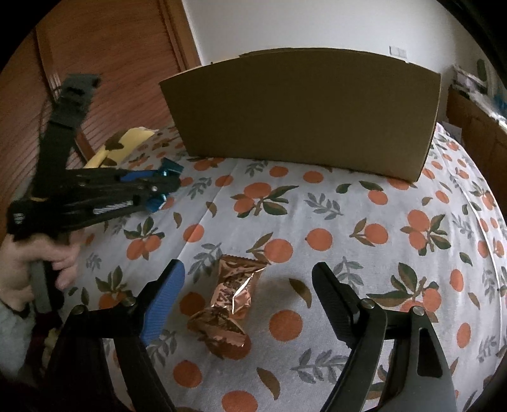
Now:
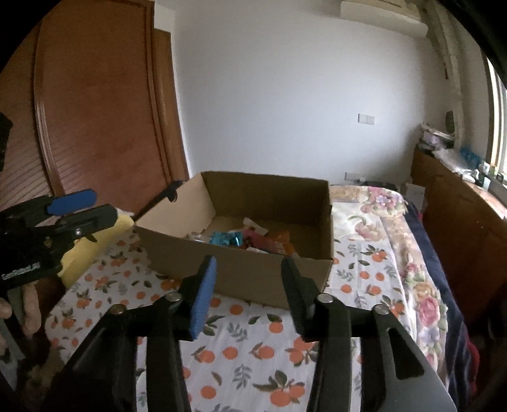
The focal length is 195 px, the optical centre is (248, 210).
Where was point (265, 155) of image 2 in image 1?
hidden
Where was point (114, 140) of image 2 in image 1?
[131, 70]
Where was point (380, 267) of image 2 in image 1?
[457, 156]
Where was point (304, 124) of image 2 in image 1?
hidden
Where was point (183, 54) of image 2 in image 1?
out of view
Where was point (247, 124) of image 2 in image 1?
hidden
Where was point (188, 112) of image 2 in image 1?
[208, 49]
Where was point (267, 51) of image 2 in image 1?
out of view
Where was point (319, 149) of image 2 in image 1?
hidden
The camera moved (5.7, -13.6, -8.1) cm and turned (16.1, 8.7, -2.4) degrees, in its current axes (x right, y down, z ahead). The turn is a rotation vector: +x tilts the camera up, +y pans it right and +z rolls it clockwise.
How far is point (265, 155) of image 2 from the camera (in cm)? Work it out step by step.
Same point in image 1: hidden, so can't triangulate
Depth by eye ≈ 198.3 cm
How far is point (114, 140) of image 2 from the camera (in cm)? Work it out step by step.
Same point in image 1: (131, 70)
Lens distortion: too large to triangulate
Depth by eye ≈ 73.4 cm
